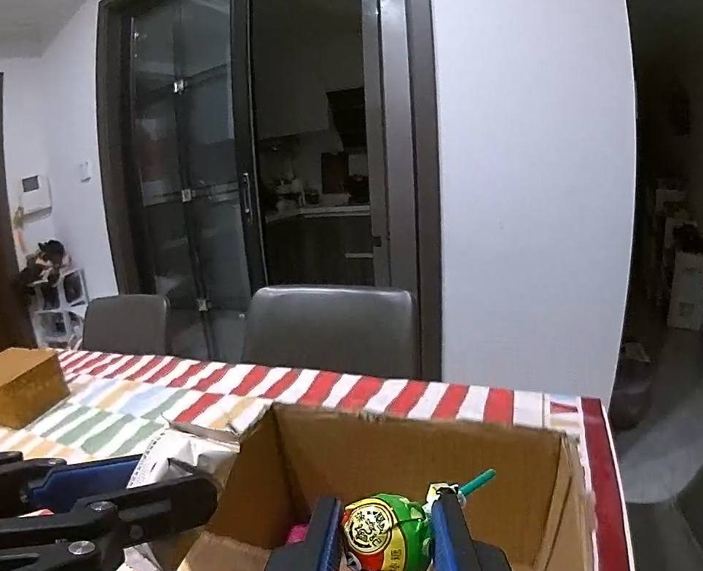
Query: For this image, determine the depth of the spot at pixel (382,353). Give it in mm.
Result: Estimated at 821 millimetres.
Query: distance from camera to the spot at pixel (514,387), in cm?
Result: Depth: 141.4 centimetres.
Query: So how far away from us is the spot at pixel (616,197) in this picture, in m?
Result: 1.149 metres, roughly.
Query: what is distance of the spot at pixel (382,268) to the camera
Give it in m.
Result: It's about 1.797 metres away.
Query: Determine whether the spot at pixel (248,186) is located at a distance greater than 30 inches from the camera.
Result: yes
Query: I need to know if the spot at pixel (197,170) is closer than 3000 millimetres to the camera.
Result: yes
